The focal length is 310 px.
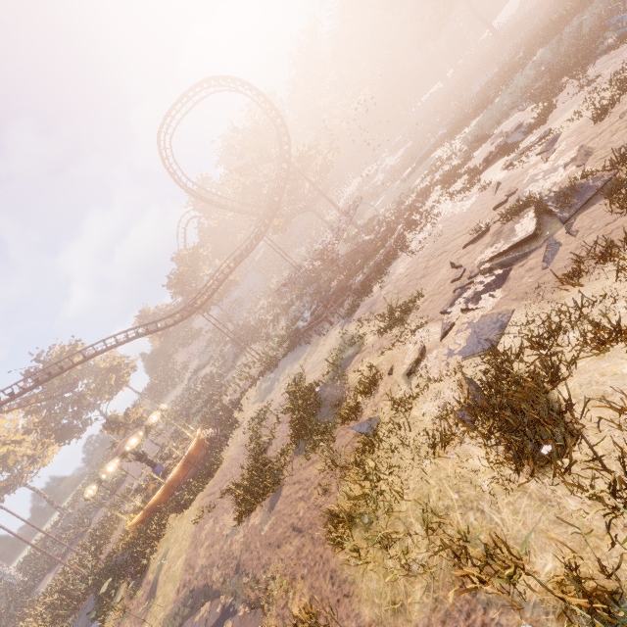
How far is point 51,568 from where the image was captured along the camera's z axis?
1460 inches

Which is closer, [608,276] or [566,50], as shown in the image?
[608,276]

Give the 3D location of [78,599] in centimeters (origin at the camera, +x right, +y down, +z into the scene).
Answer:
(-1647, 2004, 2200)

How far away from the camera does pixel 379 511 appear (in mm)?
6141

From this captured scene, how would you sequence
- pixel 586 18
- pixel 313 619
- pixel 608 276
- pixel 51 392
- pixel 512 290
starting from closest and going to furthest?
1. pixel 313 619
2. pixel 608 276
3. pixel 512 290
4. pixel 586 18
5. pixel 51 392

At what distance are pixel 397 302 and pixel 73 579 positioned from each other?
3240 centimetres

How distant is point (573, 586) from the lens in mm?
3389

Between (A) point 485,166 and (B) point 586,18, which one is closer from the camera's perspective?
(A) point 485,166

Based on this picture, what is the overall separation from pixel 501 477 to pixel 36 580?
5755cm

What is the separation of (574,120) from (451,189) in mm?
7253

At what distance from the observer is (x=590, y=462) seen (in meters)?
3.95

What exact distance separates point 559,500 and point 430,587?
231 cm

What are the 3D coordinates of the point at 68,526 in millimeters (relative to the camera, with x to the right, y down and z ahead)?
(-33930, 29460, 43344)

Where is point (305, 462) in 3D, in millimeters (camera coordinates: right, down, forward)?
(-281, 5041, 10578)

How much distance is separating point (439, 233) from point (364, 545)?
13.7m

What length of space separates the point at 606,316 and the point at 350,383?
26.5 ft

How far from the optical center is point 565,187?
9312 mm

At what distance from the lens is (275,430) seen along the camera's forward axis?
15.2m

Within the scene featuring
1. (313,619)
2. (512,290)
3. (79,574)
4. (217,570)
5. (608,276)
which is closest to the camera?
(313,619)

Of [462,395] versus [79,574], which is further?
[79,574]

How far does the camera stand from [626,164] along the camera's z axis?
8375 mm

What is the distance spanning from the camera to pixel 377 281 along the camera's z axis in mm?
18141

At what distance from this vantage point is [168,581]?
13305 millimetres
